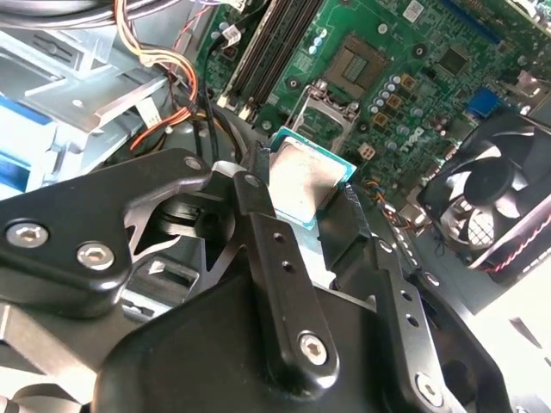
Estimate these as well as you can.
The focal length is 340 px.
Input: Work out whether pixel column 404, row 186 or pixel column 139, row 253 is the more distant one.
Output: Pixel column 404, row 186.
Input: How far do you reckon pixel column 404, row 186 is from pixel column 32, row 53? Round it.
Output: It's about 30 centimetres.
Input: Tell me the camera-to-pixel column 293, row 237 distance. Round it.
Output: Estimated at 9 centimetres.
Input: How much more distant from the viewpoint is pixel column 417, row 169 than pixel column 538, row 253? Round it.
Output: Approximately 14 centimetres.
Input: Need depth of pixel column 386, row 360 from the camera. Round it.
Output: That's 7 centimetres.
